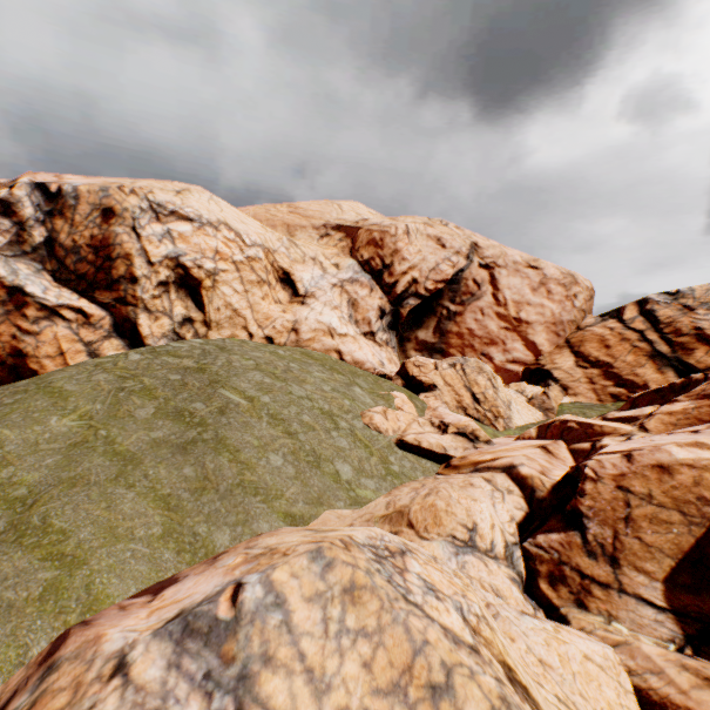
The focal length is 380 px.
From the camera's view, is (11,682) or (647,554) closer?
(11,682)

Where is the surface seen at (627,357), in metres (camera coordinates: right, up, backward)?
(25.16, -0.22, -34.97)

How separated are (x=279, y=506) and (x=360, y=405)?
32.5 ft

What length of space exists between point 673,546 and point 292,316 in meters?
27.4

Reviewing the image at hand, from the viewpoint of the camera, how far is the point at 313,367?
86.6 feet

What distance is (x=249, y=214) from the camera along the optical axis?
156 ft

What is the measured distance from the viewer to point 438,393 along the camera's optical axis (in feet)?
89.3

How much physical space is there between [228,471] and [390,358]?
942 inches

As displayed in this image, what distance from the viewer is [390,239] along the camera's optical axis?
3843 cm

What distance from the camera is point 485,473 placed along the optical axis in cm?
1632

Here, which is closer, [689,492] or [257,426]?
[689,492]

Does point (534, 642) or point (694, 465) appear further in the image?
point (694, 465)

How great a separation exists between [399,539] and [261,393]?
14353mm

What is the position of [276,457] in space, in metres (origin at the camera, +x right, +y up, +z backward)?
(-3.37, -4.35, -15.90)

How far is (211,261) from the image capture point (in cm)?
2739

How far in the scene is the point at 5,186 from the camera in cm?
2520

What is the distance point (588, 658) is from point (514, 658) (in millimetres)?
3831

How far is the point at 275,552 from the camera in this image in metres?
5.07

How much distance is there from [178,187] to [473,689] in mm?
35432

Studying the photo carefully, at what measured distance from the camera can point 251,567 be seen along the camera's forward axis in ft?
15.2

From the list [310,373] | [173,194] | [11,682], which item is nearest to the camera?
[11,682]

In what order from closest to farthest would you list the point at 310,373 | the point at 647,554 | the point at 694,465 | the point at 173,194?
the point at 647,554 < the point at 694,465 < the point at 310,373 < the point at 173,194

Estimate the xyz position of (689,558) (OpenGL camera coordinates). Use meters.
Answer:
(9.04, -5.49, -10.15)
